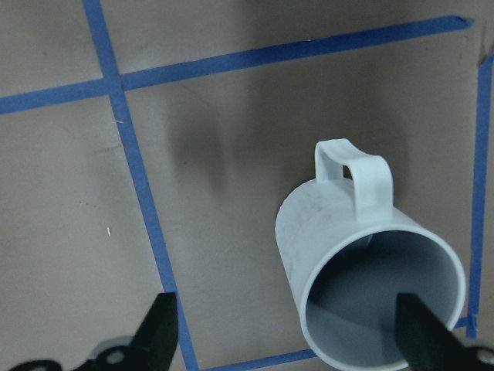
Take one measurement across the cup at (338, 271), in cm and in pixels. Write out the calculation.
Actual size ≈ 6.8 cm
Edge pixels: (296, 304), (409, 218)
Size in the image = sqrt((409 - 296)^2 + (304 - 218)^2) = 142 px
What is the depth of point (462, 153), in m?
0.255
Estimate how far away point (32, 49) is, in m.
0.208
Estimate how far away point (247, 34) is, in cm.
21.6
